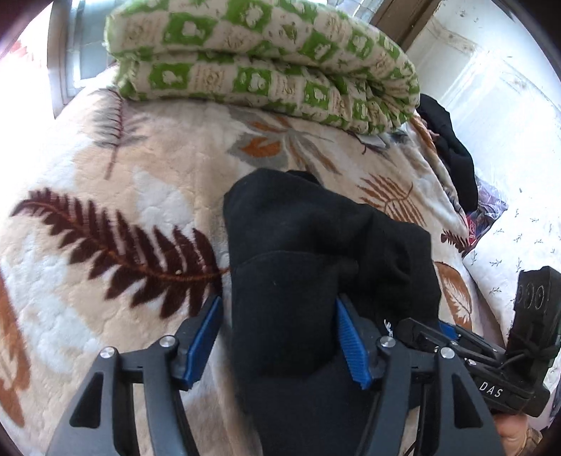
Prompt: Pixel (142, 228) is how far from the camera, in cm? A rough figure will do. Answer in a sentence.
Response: Pixel (142, 228) has a depth from the camera of 12 centimeters.

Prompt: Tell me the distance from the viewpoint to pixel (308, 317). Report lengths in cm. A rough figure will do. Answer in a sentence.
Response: Seen from the camera, pixel (308, 317) lies at a depth of 10 centimeters.

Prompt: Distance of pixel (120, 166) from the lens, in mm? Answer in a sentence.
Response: In camera coordinates, pixel (120, 166) has a depth of 138 millimeters.

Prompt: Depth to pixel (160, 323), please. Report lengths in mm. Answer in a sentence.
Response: Looking through the camera, pixel (160, 323) is about 103 millimeters away.

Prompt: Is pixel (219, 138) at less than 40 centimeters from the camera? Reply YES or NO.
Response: YES.

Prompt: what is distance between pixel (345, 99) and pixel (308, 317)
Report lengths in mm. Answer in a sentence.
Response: A string stretched from pixel (345, 99) to pixel (308, 317) would measure 308 millimeters.

